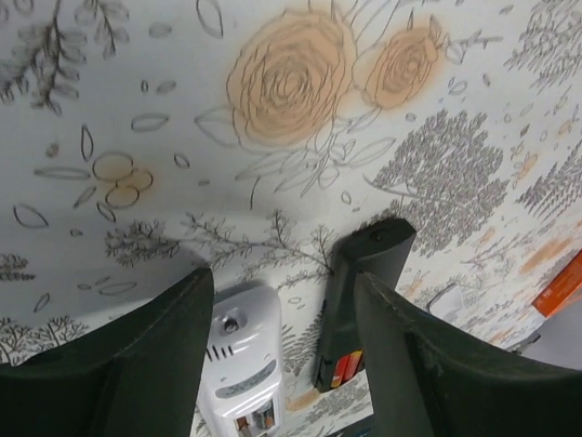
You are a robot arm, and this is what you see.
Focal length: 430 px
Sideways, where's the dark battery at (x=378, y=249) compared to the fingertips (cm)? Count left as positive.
-3.9
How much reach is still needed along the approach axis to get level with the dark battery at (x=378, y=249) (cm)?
2.5
